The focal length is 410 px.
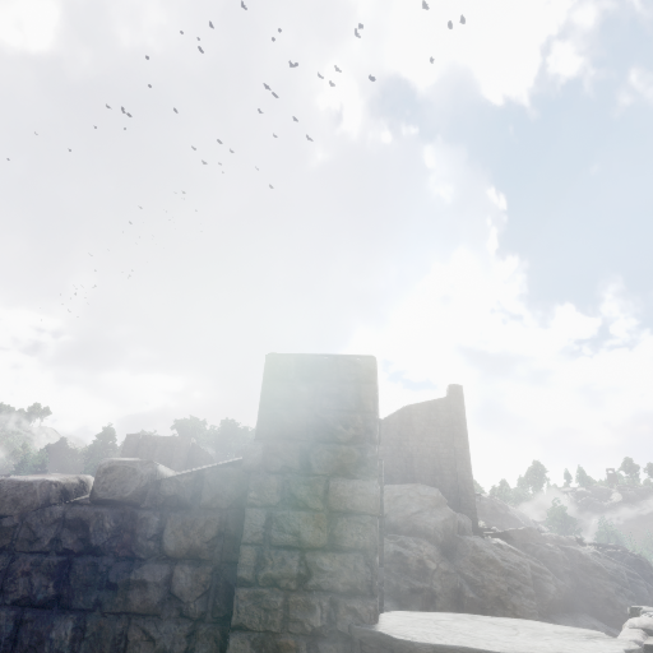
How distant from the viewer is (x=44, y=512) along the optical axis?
457cm

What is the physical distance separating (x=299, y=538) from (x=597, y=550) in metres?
40.8

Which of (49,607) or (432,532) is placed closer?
(49,607)

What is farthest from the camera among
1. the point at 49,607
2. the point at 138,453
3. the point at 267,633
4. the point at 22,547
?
the point at 138,453

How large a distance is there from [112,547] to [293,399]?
2.40m

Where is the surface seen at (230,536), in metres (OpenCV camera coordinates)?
(-0.98, 2.20, 4.20)

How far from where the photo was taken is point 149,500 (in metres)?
4.48

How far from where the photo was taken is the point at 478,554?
2486cm

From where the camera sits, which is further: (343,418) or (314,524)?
(343,418)

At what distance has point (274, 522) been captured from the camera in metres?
3.95

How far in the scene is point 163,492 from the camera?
450cm

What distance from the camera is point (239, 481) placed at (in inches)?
175

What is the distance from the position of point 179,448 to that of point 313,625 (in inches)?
1428

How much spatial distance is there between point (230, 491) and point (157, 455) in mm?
36261

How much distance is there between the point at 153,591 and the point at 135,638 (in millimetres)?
389

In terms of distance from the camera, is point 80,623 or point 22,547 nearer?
point 80,623

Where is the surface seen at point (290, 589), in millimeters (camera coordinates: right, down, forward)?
(-322, 2421, 3664)

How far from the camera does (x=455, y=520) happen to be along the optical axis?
27.7 meters

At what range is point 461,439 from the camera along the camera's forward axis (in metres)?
36.1

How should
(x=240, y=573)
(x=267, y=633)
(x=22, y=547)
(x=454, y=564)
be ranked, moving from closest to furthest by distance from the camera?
(x=267, y=633) < (x=240, y=573) < (x=22, y=547) < (x=454, y=564)

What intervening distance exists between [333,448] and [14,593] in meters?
3.55

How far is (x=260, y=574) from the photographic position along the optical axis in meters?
3.75

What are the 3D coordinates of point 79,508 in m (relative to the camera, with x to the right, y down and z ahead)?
(-2.70, 2.05, 4.53)
